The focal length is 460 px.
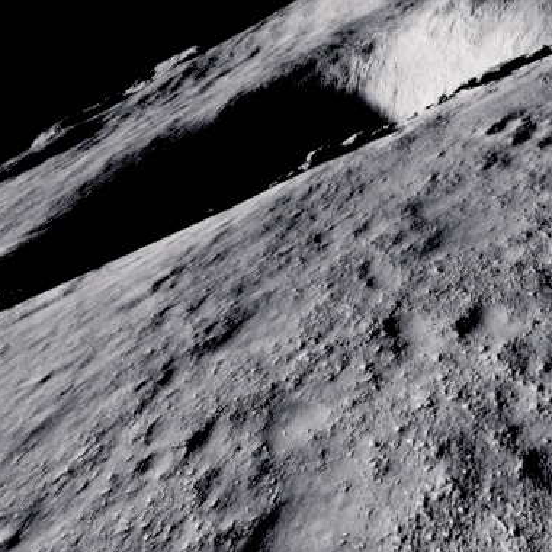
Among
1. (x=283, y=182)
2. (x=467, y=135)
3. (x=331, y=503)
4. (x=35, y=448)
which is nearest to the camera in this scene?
(x=331, y=503)

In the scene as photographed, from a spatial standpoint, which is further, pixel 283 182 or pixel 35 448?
pixel 283 182

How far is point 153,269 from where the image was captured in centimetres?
1417

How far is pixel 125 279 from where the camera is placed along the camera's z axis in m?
14.5

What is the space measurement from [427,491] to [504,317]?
2.73 m

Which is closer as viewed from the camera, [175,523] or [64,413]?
[175,523]

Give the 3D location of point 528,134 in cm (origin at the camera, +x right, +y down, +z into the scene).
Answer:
(554, -323, 1127)

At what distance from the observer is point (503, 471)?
16.4 ft

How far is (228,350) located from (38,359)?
648 centimetres

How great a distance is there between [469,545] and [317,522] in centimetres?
143

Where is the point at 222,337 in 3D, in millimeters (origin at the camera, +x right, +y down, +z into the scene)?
(-1079, 1177, 9055)

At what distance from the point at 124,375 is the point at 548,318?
724 cm

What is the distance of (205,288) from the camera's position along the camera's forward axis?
11334 mm

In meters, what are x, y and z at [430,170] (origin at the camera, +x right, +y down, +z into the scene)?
(3.62, -2.58, 11.79)

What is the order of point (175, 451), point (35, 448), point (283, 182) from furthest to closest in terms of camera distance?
1. point (283, 182)
2. point (35, 448)
3. point (175, 451)

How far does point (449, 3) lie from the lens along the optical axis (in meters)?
76.7

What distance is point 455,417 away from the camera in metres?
5.70

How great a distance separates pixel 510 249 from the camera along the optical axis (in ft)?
26.0

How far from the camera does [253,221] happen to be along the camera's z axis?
1403 cm

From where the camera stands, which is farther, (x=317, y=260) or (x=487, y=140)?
(x=487, y=140)

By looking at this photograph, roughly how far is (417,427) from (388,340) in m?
1.63

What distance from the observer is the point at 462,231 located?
8878 millimetres

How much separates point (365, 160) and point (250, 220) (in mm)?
3908
